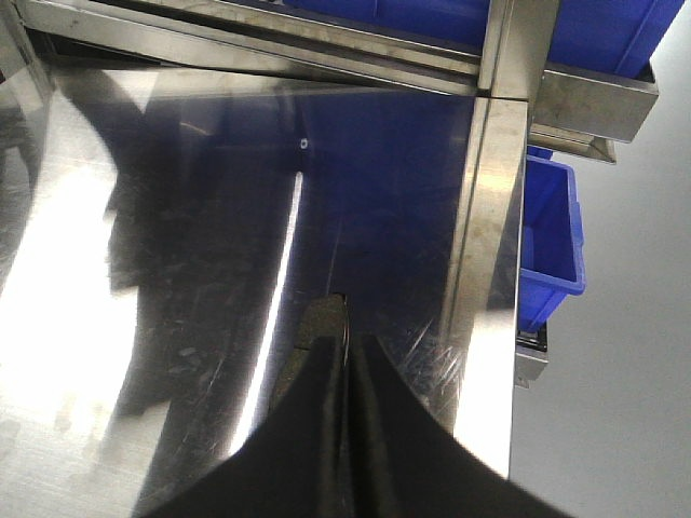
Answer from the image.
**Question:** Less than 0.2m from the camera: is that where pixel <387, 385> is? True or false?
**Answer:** true

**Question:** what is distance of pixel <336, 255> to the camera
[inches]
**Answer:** about 16.7in

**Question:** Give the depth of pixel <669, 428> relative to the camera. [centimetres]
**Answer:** about 109.4cm

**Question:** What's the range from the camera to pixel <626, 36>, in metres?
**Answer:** about 0.599m

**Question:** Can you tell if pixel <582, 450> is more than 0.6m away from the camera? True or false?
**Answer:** true

